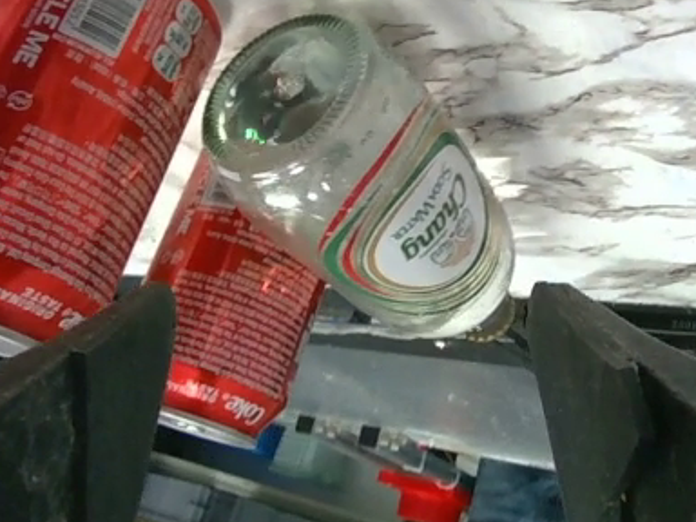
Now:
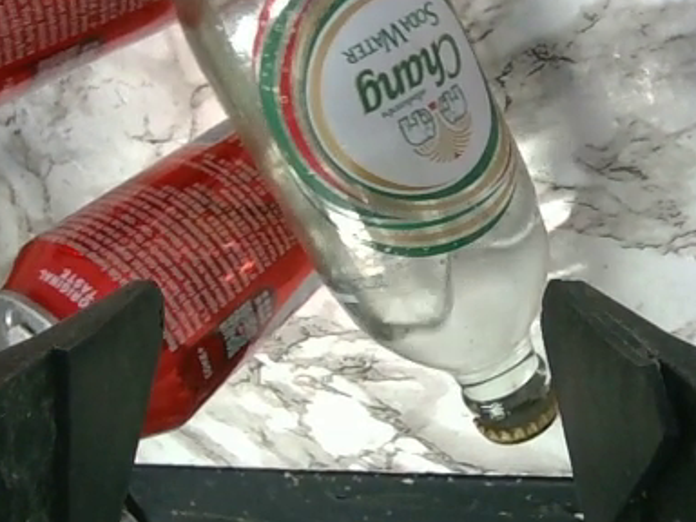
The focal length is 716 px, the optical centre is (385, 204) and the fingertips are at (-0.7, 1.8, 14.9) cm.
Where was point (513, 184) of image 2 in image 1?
[500, 247]
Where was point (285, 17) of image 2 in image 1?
[347, 228]
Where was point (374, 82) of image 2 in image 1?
[413, 242]
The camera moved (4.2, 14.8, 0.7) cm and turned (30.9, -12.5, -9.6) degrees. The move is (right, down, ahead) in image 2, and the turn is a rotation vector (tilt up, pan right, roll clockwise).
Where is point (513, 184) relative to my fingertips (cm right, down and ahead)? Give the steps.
In image 1: (500, 247)
Lens distortion: small
Without the rotation = (500, 247) rotated by (-30.9, 12.5, 9.6) degrees = (668, 757)
Parallax in y = 757 - 184 = 573 px
Pixels from centre = 757 - 204 = 553 px
Depth = (focal length * move down - pixels from centre * move ahead) / parallax = (716 * 14.8 - 553 * 0.7) / 573 = (10596.8 - 387.1) / 573 = 10209.7 / 573 = 17.8 cm
Right of the camera = (x - centre x) * depth / focal length = (513 - 385) * 17.8 / 716 = 3.2 cm
Down from the camera = (y - centre y) * depth / focal length = (184 - 204) * 17.8 / 716 = -0.5 cm
From the fingertips = (right, down, depth) - fingertips = (3.2, -0.5, 17.8) - (-0.7, 1.8, 14.9) = (3.9, -2.3, 2.9) cm
Between the fingers? no
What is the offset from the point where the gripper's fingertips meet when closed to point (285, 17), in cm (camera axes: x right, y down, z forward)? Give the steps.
In image 1: (347, 228)
Lens distortion: small
Without the rotation = (347, 228) rotated by (-30.9, 12.5, 9.6) degrees = (474, 675)
Parallax in y = 675 - 17 = 658 px
Pixels from centre = 675 - 204 = 471 px
Depth = (focal length * move down - pixels from centre * move ahead) / parallax = (716 * 14.8 - 471 * 0.7) / 658 = (10596.8 - 329.7) / 658 = 10267.1 / 658 = 15.6 cm
Right of the camera = (x - centre x) * depth / focal length = (285 - 385) * 15.6 / 716 = -2.2 cm
Down from the camera = (y - centre y) * depth / focal length = (17 - 204) * 15.6 / 716 = -4.1 cm
From the fingertips = (right, down, depth) - fingertips = (-2.2, -4.1, 15.6) - (-0.7, 1.8, 14.9) = (-1.5, -5.9, 0.7) cm
Between the fingers? no
